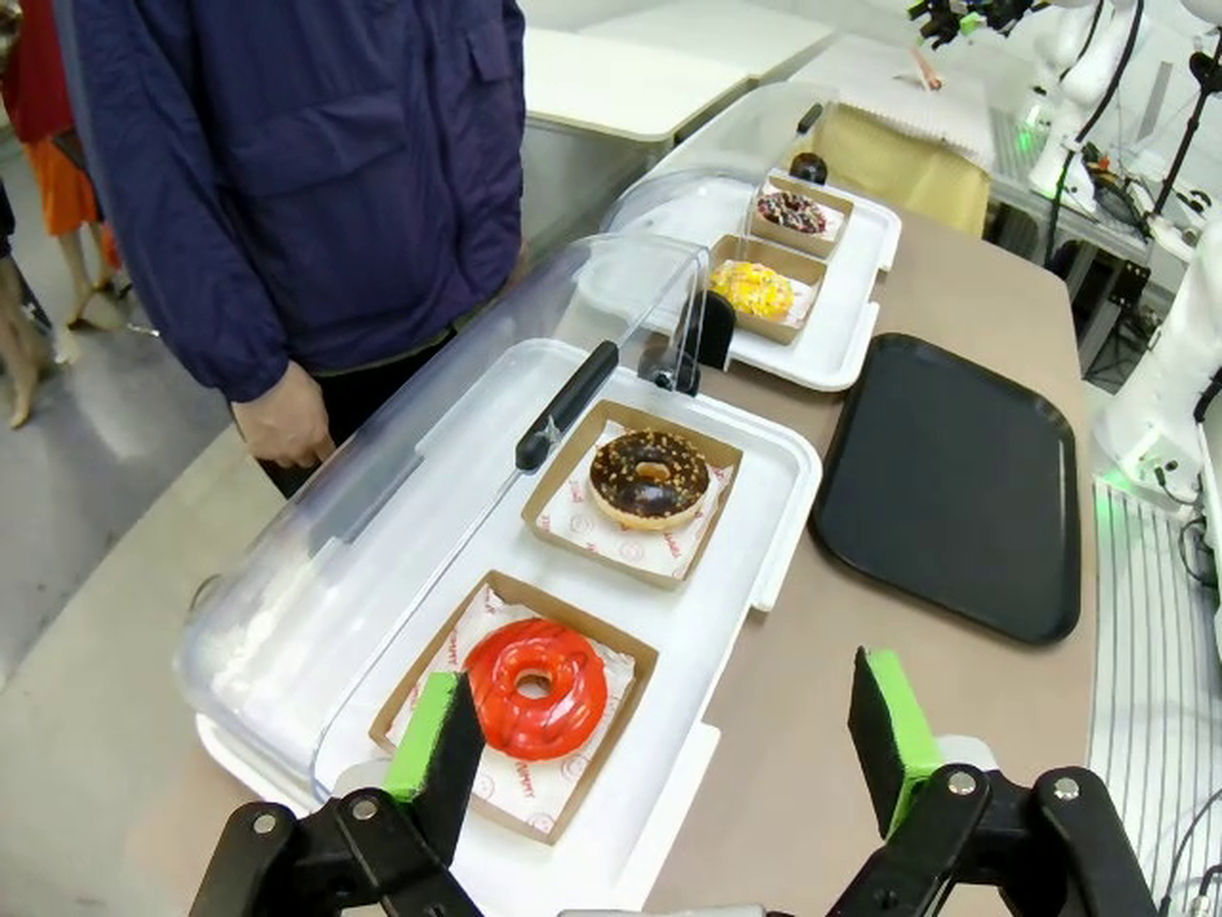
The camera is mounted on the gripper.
Does a leftward nudge carry the black tray at pixel (x=948, y=497) toward the centre or away from the centre of the image?
toward the centre
If a horizontal line swept up the image from its bottom edge, which would it touch first, the red donut at pixel (x=548, y=726) or the chocolate donut at pixel (x=646, y=476)?
the red donut
If one arm comes in from the left edge of the photo and another from the right, which arm is farther from the black tray at pixel (x=948, y=497), right or left?
left
